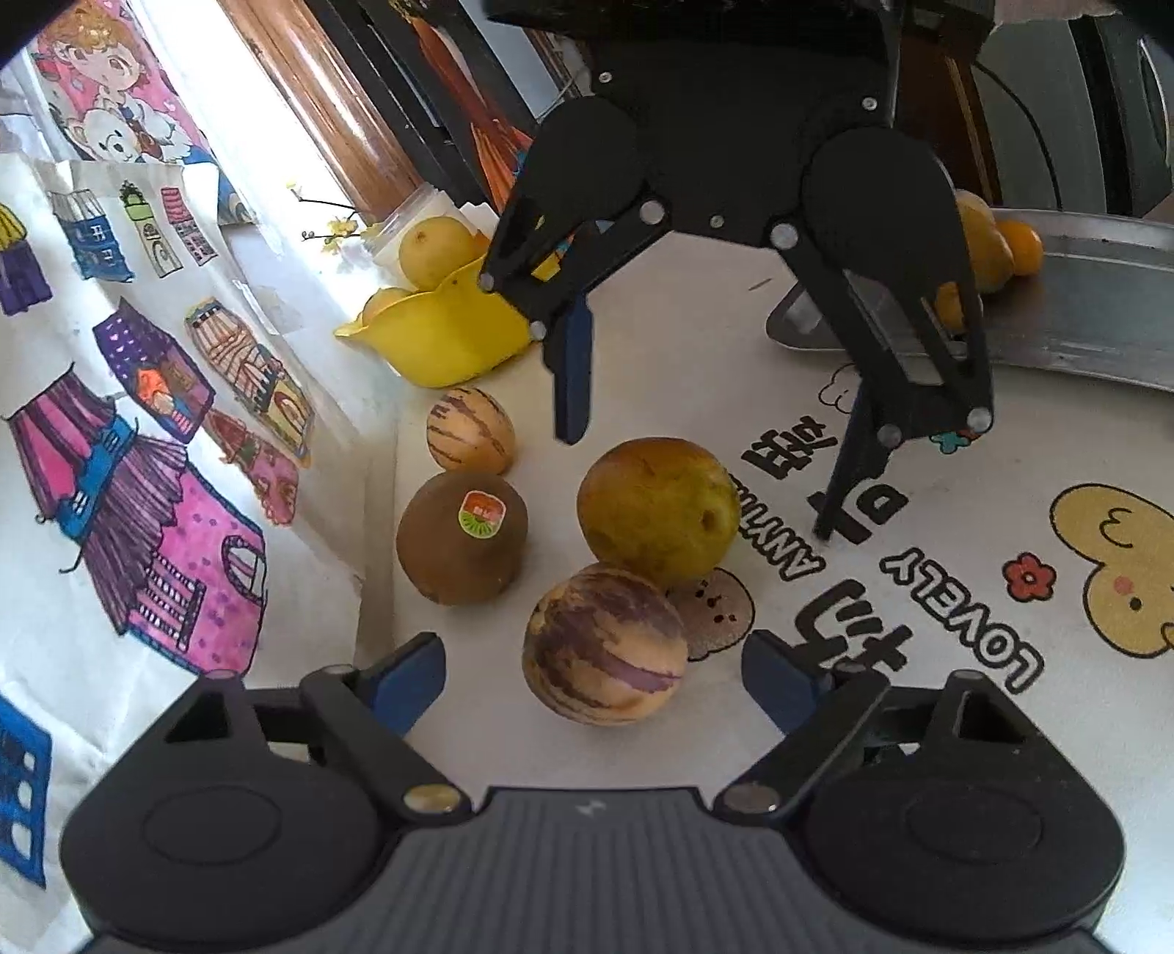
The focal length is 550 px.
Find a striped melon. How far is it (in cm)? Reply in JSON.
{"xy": [605, 654], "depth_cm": 13.5}
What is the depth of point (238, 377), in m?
0.221
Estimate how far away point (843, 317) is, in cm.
12.6
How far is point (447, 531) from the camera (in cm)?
21.3
